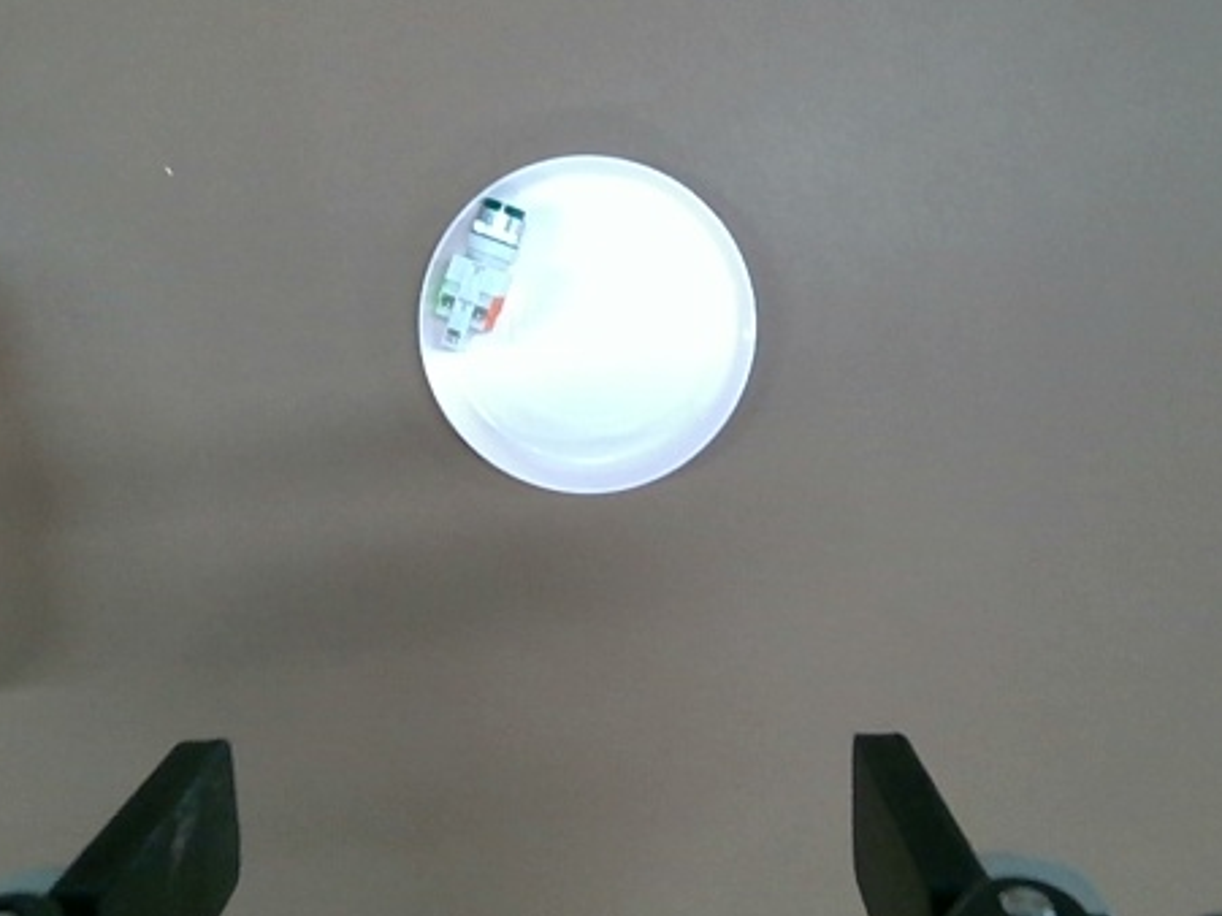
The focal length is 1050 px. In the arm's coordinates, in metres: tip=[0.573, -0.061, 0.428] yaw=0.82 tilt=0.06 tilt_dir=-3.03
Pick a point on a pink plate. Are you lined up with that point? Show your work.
Pink plate: at (621, 372)
Going straight down, the gripper lands at: (619, 420)
Error right in the image ≈ 0.002 m
Error up in the image ≈ 0.028 m
Image right, in the arm's axes = (cos(yaw), sin(yaw)) = (cos(0.82), sin(0.82)) = (0.682, 0.731)
Image up, in the arm's axes = (-sin(yaw), cos(yaw)) = (-0.731, 0.682)
Move = error right × image right + error up × image up = 0.002 × (0.682, 0.731) + 0.028 × (-0.731, 0.682) = (-0.019, 0.021) m
Target = tip + move = (0.573, -0.061) + (-0.019, 0.021) = (0.554, -0.040) m
Distance to move = √((-0.019)² + 0.021²) = 0.028 m
Lined up (within 0.02 m)? 0.028 ≥ 0.02, so no
